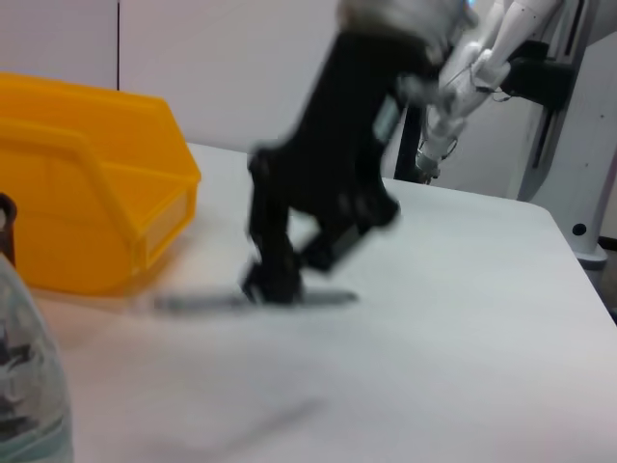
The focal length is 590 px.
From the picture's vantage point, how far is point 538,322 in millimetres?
471

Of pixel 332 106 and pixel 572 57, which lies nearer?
pixel 332 106

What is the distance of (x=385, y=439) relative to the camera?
325 mm

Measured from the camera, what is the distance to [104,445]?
0.970 feet

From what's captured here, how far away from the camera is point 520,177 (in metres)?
2.027

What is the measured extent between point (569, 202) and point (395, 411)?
5.923ft

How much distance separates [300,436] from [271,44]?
582 millimetres

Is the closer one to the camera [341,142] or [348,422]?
[341,142]

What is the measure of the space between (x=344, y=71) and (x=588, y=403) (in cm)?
27.0

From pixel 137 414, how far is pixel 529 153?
188.2cm

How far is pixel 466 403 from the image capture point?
363 millimetres

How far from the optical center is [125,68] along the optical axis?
81.5cm

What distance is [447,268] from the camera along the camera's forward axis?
0.542 meters

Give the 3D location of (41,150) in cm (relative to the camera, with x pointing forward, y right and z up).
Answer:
(36.6, -16.0, 5.1)

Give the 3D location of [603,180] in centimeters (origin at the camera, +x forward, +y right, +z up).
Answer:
(189.8, 96.5, 17.1)

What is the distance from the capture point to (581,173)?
1.901 metres

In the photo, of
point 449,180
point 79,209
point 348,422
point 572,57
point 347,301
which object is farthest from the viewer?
point 449,180

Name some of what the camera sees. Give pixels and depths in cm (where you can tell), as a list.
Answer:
- worktop (434, 367): 39.4 cm
- yellow bin (88, 184): 37.3 cm
- pen (194, 304)
